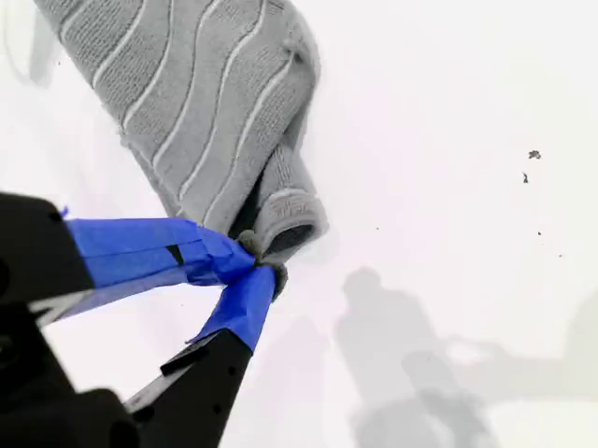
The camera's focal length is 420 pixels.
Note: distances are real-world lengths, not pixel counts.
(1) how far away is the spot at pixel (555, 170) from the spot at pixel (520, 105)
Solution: Just about 26 mm.
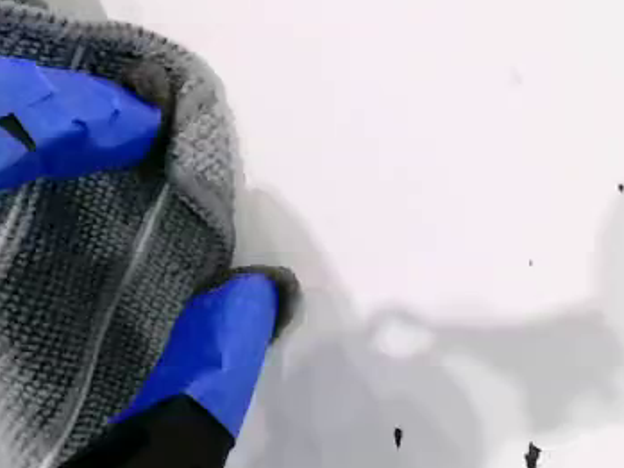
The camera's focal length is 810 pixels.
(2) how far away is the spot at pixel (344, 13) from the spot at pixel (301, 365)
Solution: Just about 62 mm.
